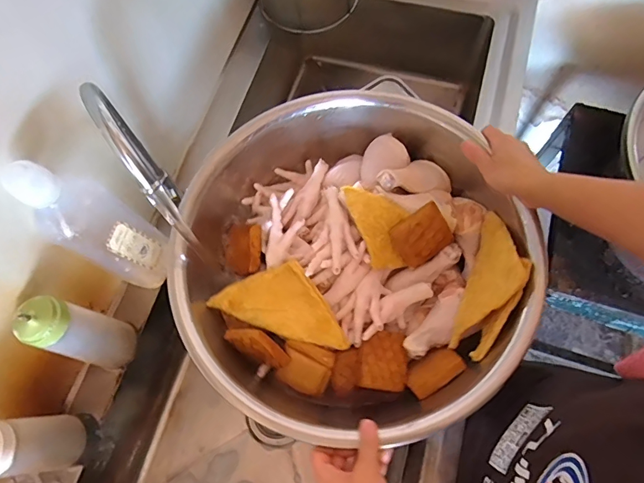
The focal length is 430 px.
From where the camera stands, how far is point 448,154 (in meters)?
0.609

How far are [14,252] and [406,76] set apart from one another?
0.852 m

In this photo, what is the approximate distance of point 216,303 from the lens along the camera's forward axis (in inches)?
22.05

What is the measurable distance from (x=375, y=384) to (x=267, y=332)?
5.94 inches

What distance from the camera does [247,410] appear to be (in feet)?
1.524

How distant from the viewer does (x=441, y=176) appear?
610 mm

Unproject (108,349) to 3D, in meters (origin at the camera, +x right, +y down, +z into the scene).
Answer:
(-0.285, 0.144, 0.574)

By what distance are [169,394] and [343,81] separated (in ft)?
2.602

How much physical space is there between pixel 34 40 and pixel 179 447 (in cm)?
65.7

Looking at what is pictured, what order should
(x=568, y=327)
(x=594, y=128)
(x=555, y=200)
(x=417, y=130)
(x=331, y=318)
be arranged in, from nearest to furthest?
(x=555, y=200) < (x=331, y=318) < (x=417, y=130) < (x=594, y=128) < (x=568, y=327)

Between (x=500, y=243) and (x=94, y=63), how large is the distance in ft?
1.768

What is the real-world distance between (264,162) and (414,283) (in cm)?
28.9

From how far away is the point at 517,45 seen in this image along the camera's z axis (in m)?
0.750

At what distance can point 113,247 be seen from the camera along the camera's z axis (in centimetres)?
53.2

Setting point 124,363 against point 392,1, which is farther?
point 392,1

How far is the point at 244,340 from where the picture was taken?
1.724ft

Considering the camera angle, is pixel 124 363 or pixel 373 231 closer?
pixel 373 231

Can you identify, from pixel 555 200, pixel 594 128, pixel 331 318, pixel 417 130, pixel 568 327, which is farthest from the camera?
pixel 568 327

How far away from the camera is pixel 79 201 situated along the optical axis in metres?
0.491

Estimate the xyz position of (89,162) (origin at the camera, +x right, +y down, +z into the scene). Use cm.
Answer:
(-27.4, -9.4, 50.7)

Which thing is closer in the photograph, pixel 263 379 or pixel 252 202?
pixel 263 379

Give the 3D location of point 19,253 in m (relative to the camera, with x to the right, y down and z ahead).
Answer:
(-0.343, 0.013, 0.487)

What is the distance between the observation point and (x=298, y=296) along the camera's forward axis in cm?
54.6
